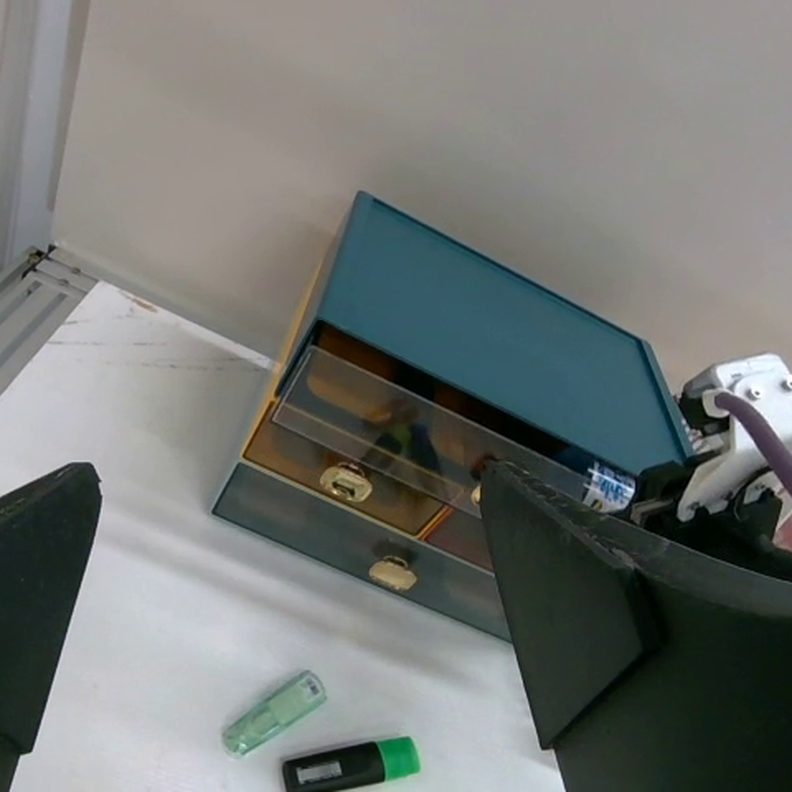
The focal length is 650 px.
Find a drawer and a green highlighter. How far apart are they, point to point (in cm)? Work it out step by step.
Drawer: at (259, 502), depth ≈ 53.9 cm
Green highlighter: at (302, 693), depth ≈ 47.5 cm
Difference in the image plane ≈ 13.7 cm
Depth difference = 53.9 − 47.5 = 6.4 cm
Distance = √(difference in the image plane² + depth difference²) = √(13.7² + 6.4²) = 15.1 cm
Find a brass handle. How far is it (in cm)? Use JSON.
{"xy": [344, 479], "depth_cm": 49.0}
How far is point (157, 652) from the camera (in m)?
0.464
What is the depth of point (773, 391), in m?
0.295
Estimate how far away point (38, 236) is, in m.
0.772
